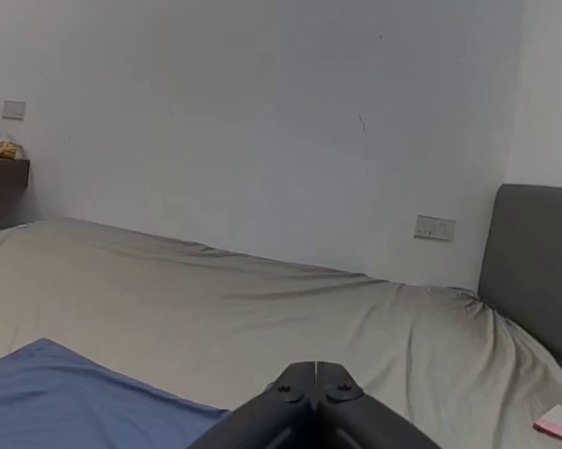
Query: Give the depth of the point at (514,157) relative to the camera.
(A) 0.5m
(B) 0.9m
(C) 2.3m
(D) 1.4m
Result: D
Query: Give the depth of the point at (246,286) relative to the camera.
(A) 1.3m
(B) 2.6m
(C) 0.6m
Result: A
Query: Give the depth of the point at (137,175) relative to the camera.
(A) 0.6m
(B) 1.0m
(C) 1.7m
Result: C
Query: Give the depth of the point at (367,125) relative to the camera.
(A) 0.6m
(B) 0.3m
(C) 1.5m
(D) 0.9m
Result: C
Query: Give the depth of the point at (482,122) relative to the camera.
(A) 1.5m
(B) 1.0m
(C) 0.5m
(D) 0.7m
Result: A
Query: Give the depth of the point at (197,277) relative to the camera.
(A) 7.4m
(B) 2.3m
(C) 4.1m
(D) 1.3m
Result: D
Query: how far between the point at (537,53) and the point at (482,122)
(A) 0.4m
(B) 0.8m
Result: A
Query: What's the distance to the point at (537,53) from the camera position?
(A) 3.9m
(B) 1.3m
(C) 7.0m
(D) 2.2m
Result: B
